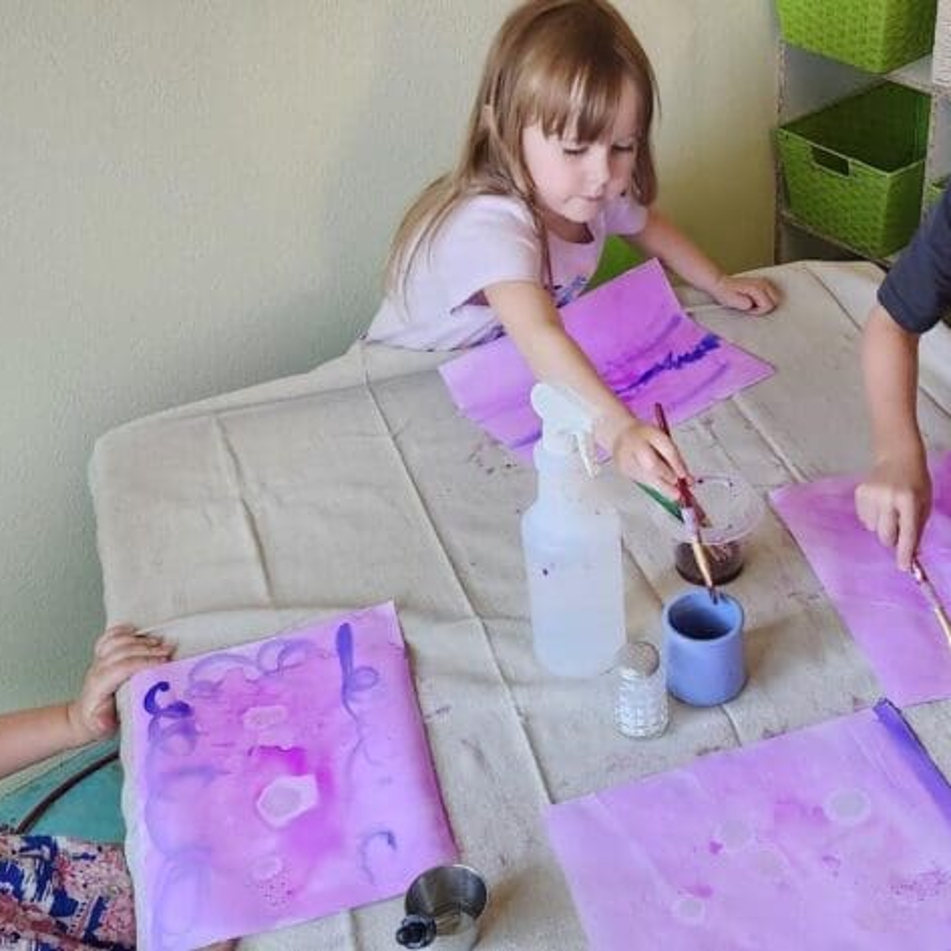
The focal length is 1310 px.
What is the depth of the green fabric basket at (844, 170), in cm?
185.0
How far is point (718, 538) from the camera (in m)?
1.11
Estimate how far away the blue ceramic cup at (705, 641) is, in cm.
95.9
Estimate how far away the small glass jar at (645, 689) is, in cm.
92.6
